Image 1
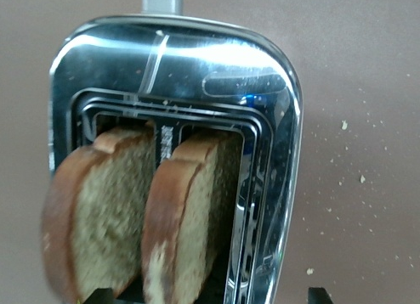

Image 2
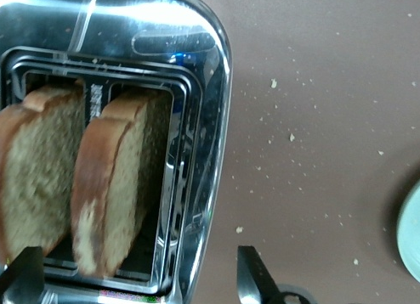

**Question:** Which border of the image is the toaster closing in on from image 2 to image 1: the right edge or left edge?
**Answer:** right edge

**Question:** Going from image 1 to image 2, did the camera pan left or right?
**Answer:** right

